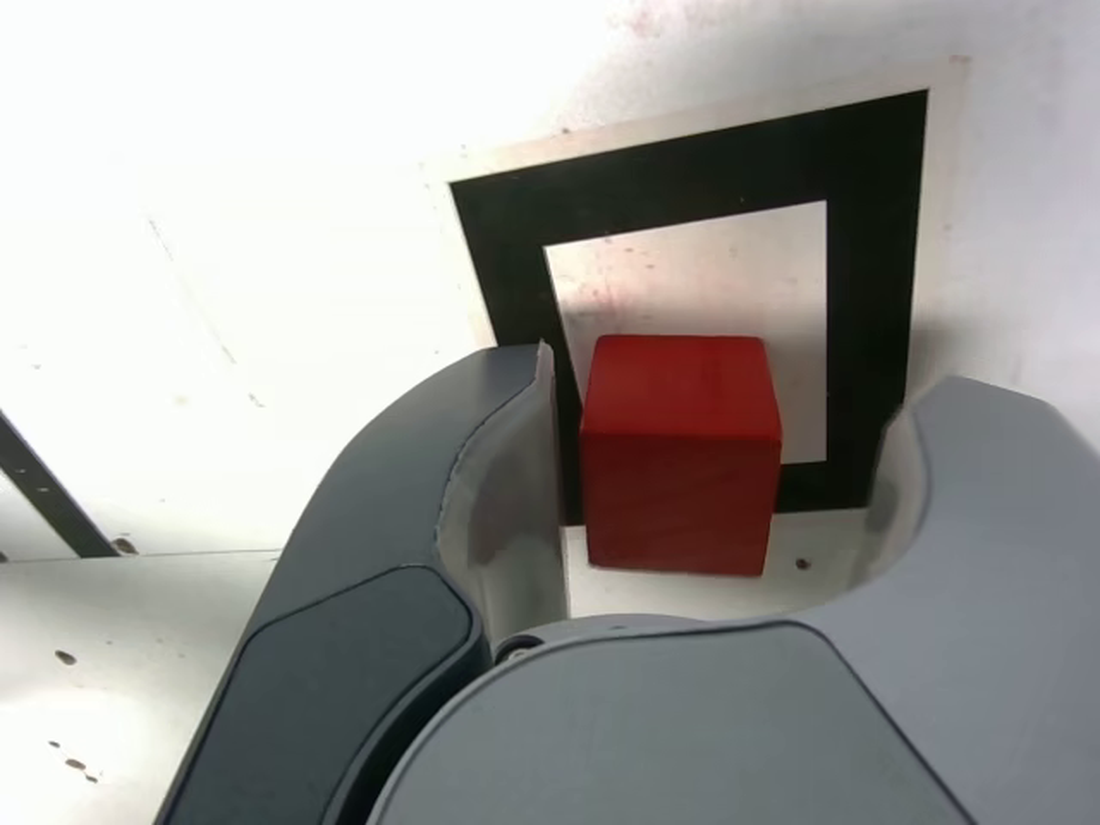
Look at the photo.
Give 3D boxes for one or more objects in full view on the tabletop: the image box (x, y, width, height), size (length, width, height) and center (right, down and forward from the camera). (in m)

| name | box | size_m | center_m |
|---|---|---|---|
| red cube | [581, 335, 201, 241] | [0.039, 0.035, 0.045] | [0.029, 0.007, 0.154] |

